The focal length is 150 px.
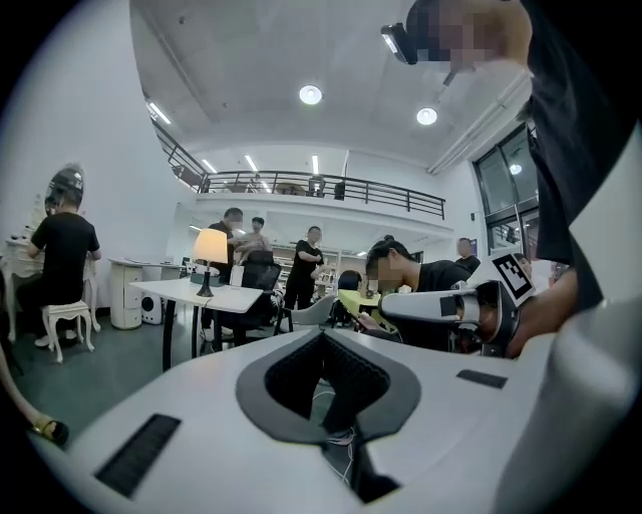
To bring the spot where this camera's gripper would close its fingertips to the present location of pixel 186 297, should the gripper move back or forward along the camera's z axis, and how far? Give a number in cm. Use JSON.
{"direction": "forward", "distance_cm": 46.8}

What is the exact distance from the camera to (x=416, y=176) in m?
3.916

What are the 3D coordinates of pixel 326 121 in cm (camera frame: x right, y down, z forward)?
(15.8, -385.5, 348.3)

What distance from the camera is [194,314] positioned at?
3.090 feet

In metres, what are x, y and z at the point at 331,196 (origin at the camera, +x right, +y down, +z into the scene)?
(0.288, -1.658, 3.969)

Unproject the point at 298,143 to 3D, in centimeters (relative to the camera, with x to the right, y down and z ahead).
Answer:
(-68.4, -345.6, 394.2)

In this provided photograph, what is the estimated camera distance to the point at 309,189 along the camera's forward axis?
398.3 centimetres

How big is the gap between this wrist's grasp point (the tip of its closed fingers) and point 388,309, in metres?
0.071

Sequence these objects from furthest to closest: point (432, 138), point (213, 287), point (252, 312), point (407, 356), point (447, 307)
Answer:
point (432, 138) → point (252, 312) → point (213, 287) → point (447, 307) → point (407, 356)

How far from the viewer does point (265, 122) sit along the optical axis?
345.9cm

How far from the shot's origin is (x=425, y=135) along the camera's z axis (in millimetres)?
3122

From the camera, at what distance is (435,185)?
3861mm

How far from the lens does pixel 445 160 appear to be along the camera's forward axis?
10.403 ft

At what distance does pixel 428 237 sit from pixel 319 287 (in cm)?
345.3

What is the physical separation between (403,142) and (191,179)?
6.395m

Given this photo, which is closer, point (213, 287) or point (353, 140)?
point (213, 287)

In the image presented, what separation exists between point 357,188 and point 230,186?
147.20 inches

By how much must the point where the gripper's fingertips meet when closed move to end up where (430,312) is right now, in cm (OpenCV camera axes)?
(9.7, 0.0, 1.2)

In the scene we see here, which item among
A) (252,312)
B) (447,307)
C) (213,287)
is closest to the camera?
(447,307)

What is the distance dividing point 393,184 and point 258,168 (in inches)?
174.57

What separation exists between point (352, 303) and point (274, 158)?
5073 mm

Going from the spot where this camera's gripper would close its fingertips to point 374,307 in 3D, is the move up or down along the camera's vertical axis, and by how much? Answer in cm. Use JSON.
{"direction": "down", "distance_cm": 40.6}

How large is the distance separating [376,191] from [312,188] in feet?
5.855

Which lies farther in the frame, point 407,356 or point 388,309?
point 388,309

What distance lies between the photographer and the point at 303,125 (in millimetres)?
3605

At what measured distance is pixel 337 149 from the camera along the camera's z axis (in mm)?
4032

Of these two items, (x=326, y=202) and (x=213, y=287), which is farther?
(x=326, y=202)
